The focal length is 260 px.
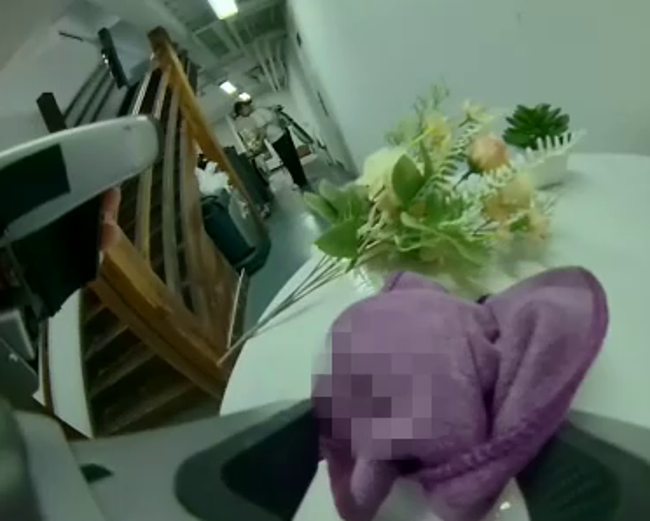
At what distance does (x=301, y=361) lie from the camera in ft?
0.667

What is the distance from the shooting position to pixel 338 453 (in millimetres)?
72

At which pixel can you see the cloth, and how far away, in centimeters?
(542, 347), 4.8 centimeters

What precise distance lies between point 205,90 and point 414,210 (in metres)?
5.089

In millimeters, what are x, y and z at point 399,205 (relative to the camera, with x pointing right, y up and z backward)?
(51, 40, -181)

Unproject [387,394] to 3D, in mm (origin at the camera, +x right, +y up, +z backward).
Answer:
(15, -36, -65)

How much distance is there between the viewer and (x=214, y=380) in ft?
3.675

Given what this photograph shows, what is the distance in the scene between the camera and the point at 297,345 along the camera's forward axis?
0.720 feet

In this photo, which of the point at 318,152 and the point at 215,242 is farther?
the point at 318,152

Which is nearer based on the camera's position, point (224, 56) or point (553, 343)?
point (553, 343)

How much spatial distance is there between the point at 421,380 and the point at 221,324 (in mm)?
1669

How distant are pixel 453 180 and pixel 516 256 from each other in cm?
7.8

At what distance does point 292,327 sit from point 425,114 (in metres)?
0.222

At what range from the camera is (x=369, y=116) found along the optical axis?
1569 mm

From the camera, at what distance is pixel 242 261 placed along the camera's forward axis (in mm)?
2291

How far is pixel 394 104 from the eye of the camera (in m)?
1.124

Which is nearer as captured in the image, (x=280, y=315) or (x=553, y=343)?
(x=553, y=343)

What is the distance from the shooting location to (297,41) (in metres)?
2.734
